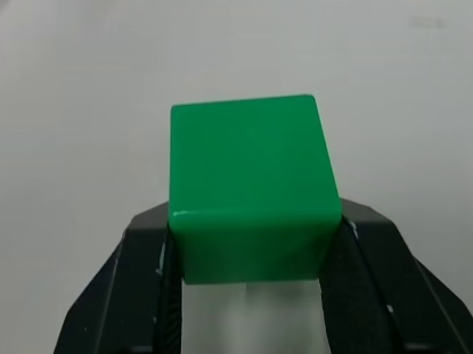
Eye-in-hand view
Planning a pinch grasp: is the green block seen at column 254, row 199 narrower than the 4.6 cm finger gap? Answer yes or no.
Answer: yes
depth of the green block seen at column 254, row 199
Answer: I'd estimate 7.7 cm.
